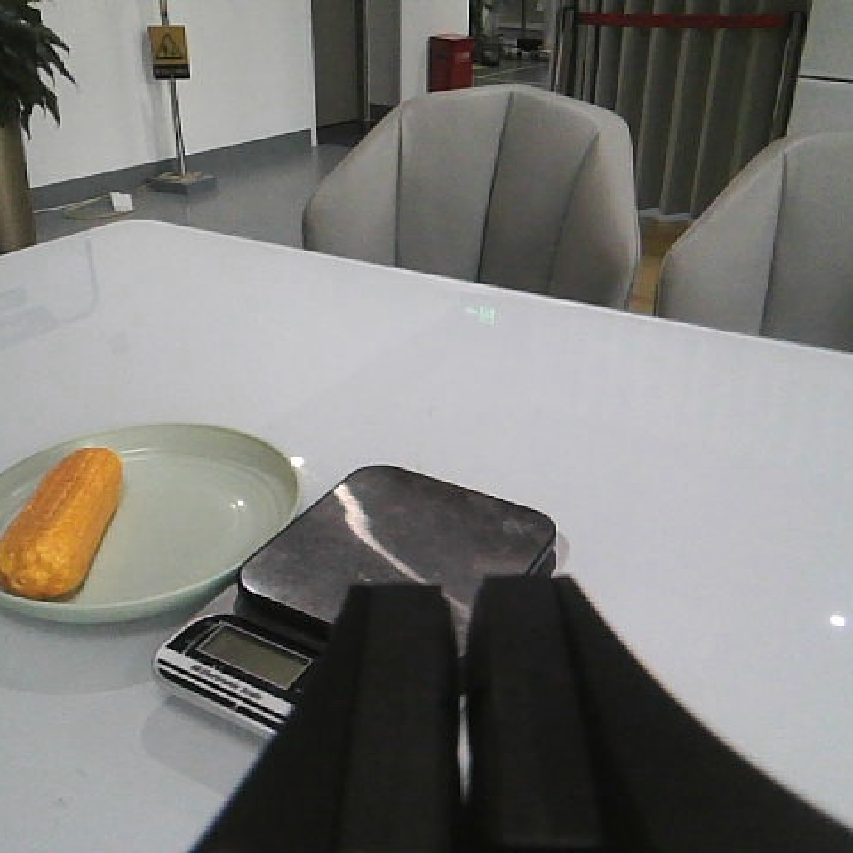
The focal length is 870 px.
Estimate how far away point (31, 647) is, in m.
0.456
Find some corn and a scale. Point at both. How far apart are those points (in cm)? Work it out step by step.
Corn: at (48, 546), depth ≈ 46.6 cm
Scale: at (393, 525), depth ≈ 49.5 cm
Offset in the image plane ≈ 18.1 cm
Depth offset = 49.5 - 46.6 = 2.9 cm
Total distance = sqrt(offset in the image plane^2 + depth offset^2) = sqrt(18.1^2 + 2.9^2) = 18.3 cm
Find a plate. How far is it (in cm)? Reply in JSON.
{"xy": [210, 493], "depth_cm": 57.6}
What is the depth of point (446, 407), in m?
0.709
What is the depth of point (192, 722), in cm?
41.5
